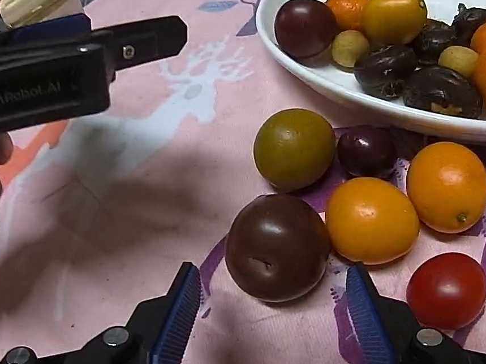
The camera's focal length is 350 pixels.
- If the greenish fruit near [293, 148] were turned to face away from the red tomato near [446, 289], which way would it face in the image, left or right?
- Left
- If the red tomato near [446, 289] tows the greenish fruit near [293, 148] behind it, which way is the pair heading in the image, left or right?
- Right
